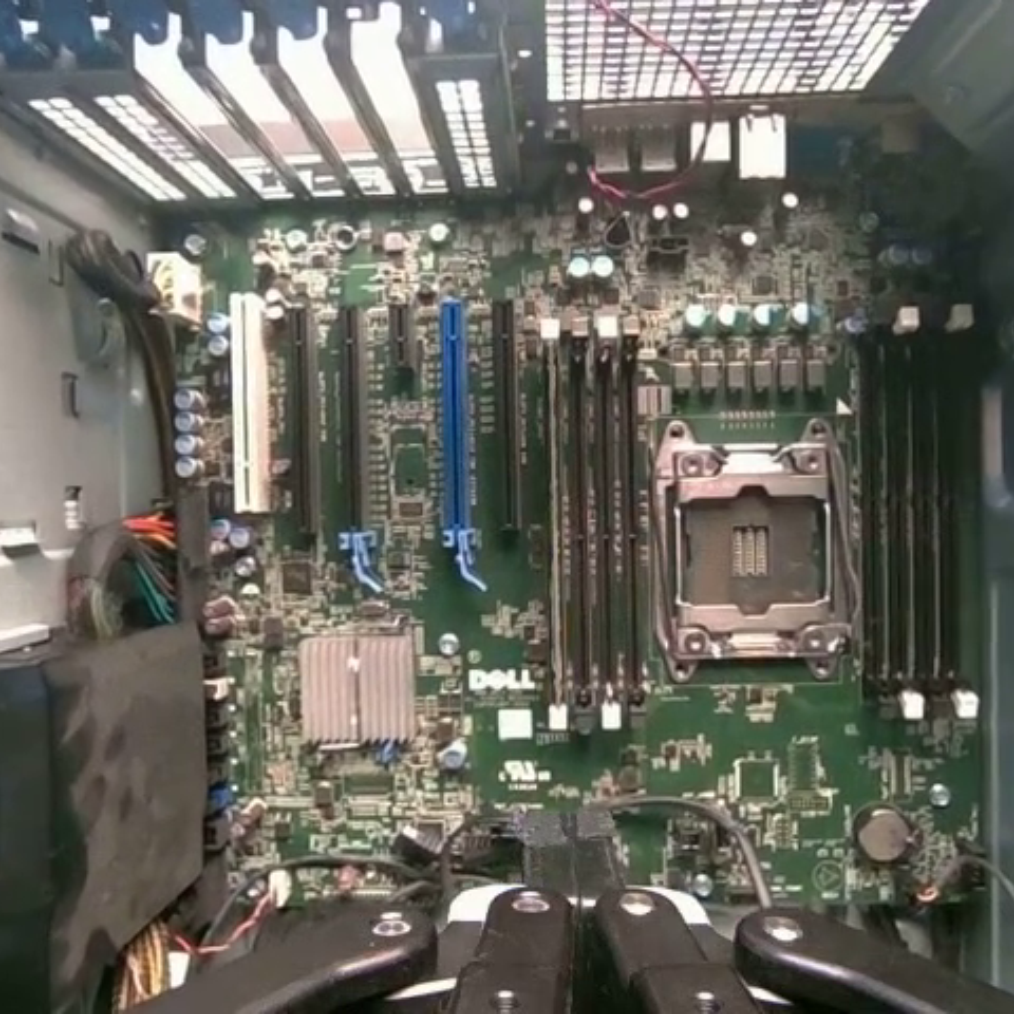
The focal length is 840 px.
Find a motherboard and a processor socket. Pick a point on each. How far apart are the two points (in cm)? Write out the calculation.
Motherboard: at (592, 495), depth: about 33.7 cm
Processor socket: at (746, 586), depth: about 33.5 cm
Offset across the image: about 7.2 cm
Depth offset = 33.7 - 33.5 = 0.2 cm
Straight-line distance = sqrt(offset across the image^2 + depth offset^2) = sqrt(7.2^2 + 0.2^2) = 7.2 cm
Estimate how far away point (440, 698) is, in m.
0.342
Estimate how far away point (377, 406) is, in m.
0.342
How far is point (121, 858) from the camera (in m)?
0.261
